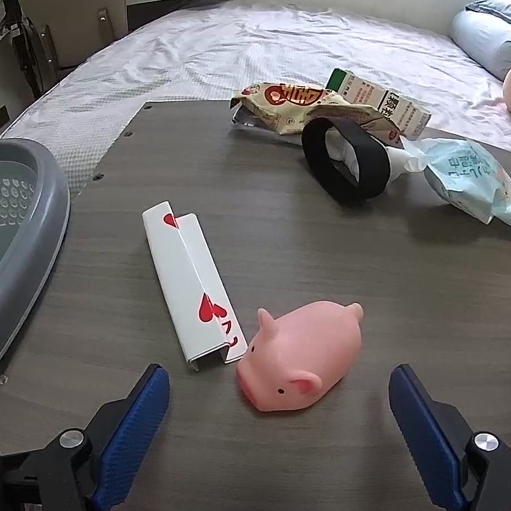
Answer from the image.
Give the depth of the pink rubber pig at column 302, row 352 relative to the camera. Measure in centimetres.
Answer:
roughly 11 centimetres
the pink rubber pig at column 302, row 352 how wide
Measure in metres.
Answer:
roughly 0.04 metres
